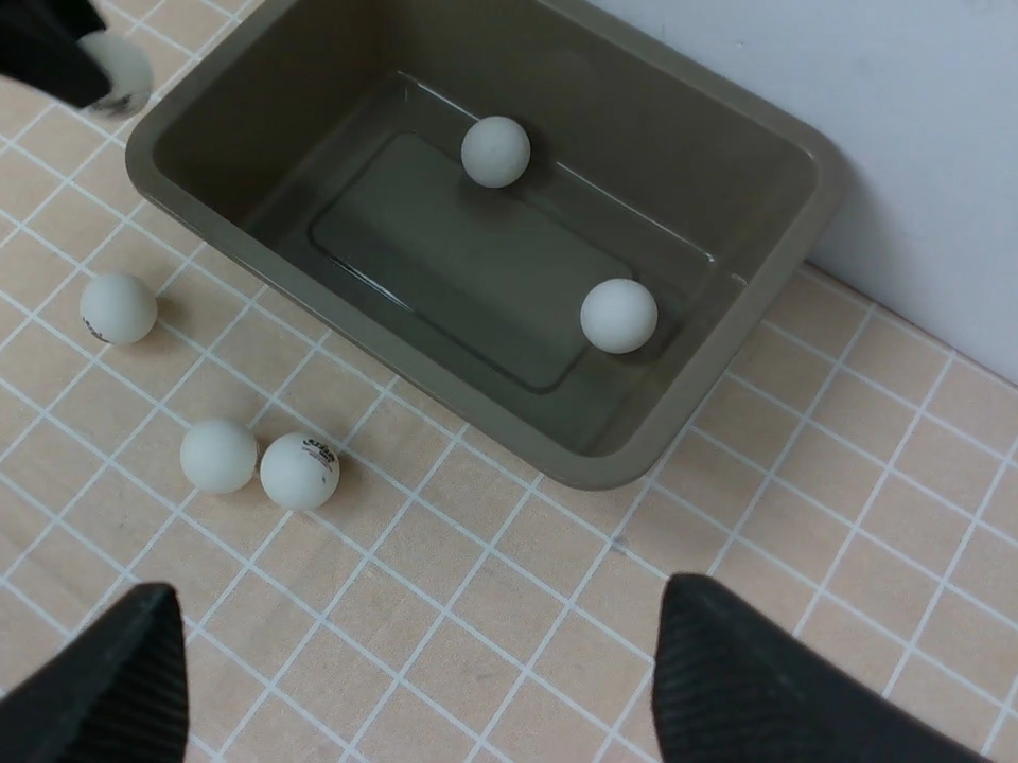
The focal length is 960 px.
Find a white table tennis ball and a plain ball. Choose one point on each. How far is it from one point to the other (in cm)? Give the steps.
White table tennis ball: pixel (618, 314), depth ≈ 51.1 cm
Plain ball: pixel (119, 308), depth ≈ 51.2 cm
Gap in the image plane ≈ 26.5 cm
Depth gap = 51.2 - 51.1 = 0.1 cm
Total distance = √(gap in the image plane² + depth gap²) = √(26.5² + 0.1²) = 26.5 cm
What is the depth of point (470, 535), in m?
0.497
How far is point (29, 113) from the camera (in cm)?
60.9
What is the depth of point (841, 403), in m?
0.524
